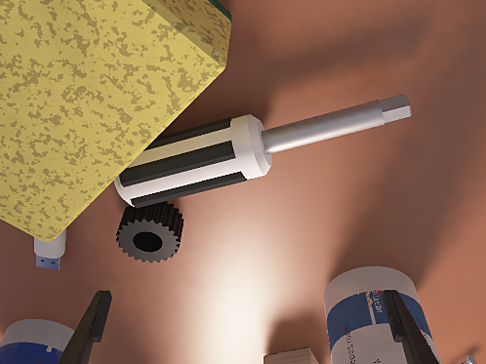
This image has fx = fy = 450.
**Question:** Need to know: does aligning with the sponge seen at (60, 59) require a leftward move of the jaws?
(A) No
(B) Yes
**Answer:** B

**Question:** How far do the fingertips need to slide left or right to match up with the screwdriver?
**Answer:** 0.4 cm to the left

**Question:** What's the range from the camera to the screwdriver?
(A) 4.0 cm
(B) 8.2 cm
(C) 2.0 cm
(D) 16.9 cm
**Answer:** D

